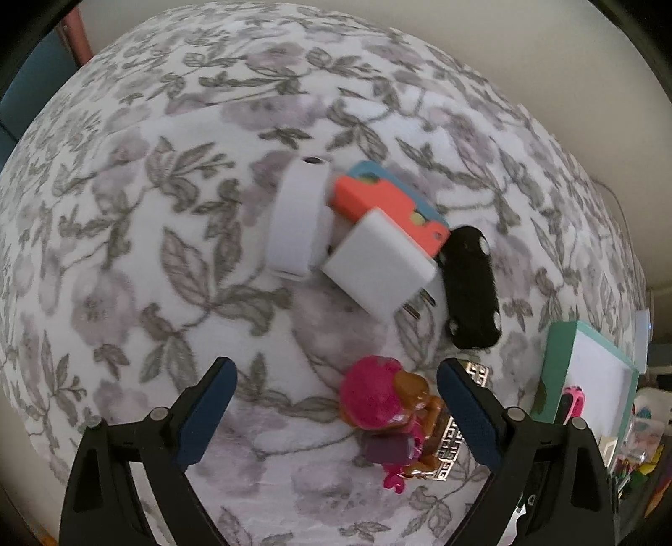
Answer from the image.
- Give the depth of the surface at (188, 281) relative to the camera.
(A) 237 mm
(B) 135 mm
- B
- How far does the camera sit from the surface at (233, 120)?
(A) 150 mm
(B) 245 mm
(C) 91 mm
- A
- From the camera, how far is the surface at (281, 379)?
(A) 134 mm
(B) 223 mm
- A
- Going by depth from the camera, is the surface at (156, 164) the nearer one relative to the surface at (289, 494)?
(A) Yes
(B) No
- B
